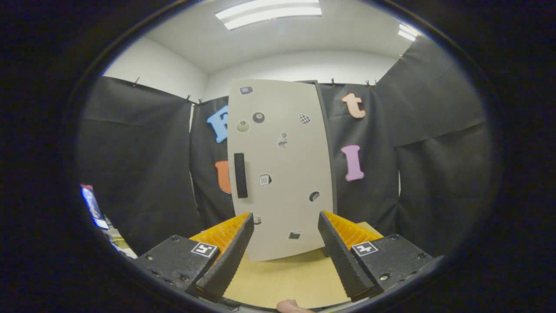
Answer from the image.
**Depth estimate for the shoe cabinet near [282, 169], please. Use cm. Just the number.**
42.9

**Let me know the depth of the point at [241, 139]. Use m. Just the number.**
0.400

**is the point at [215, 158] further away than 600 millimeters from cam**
Yes.

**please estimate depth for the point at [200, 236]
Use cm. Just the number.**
8.1

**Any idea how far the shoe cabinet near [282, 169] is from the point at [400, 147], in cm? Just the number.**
102.2

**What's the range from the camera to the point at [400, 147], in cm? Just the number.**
80.6

